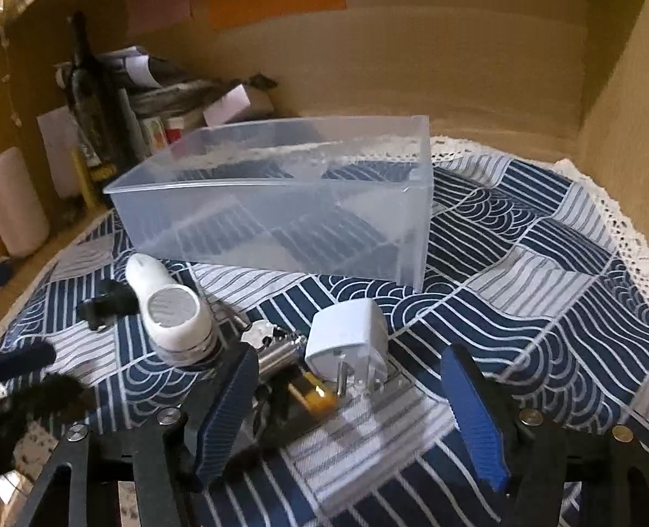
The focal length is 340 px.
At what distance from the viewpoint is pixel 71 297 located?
0.246 m

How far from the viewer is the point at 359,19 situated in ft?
1.128

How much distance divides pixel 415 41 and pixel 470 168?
0.587ft

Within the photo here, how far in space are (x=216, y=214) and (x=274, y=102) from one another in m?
0.302

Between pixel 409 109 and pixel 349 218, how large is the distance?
0.949 feet

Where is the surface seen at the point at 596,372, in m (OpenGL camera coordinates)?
(0.147, -0.060, -0.132)

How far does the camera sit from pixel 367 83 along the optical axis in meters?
0.397

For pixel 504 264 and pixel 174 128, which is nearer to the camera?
pixel 504 264

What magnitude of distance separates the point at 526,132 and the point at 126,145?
542mm

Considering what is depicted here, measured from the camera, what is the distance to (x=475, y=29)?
0.307 m

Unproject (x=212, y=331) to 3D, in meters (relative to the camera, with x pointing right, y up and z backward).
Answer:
(-0.065, -0.039, -0.185)

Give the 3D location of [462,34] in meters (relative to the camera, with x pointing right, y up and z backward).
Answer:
(0.164, 0.283, -0.317)

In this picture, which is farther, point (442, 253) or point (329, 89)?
point (329, 89)

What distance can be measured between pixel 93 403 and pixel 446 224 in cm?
29.9

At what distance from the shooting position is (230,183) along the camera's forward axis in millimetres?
204

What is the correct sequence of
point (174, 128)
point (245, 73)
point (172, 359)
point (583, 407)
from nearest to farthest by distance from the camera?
point (583, 407) → point (172, 359) → point (174, 128) → point (245, 73)

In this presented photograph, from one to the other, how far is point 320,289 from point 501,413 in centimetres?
16.2

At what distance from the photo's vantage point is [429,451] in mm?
115

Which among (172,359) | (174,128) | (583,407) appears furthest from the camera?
(174,128)

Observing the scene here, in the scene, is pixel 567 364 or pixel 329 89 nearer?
pixel 567 364

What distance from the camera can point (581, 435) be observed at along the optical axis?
5.8 centimetres

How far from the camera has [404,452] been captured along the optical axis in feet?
0.406

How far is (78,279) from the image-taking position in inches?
10.51
